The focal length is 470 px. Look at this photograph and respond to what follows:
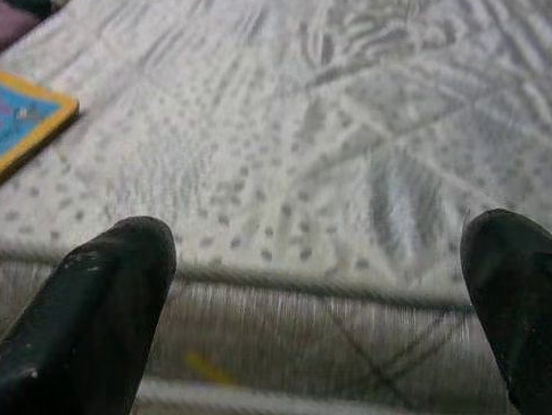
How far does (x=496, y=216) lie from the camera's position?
0.312ft

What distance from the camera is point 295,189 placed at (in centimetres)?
30.2

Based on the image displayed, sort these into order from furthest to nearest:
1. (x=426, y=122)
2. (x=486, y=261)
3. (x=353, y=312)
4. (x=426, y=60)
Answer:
(x=426, y=60), (x=426, y=122), (x=353, y=312), (x=486, y=261)

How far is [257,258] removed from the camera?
25.9cm

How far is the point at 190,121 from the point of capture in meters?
0.359

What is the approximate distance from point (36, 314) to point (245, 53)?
42.0cm

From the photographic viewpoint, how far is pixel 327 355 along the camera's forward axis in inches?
9.46

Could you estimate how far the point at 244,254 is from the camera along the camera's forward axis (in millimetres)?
261

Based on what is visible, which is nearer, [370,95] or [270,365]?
[270,365]

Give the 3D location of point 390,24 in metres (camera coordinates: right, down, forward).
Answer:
(0.130, -0.206, 0.519)

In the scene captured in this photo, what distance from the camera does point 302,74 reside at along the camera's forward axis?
420 millimetres

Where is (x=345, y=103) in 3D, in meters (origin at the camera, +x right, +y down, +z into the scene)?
(0.058, -0.087, 0.386)

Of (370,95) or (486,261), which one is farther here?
(370,95)

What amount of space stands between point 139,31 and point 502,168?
373mm

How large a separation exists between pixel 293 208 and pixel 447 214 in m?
0.098

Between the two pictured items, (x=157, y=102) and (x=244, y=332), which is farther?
(x=157, y=102)

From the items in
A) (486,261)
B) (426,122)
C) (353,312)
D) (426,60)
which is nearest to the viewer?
(486,261)

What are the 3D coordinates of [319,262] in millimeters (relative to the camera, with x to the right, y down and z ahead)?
(24, 31, 258)

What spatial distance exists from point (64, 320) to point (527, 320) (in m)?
0.070

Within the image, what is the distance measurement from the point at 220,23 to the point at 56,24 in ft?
0.553

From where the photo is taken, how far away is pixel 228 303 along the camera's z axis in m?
0.244

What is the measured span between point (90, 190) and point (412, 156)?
220mm

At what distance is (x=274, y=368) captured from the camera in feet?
0.813
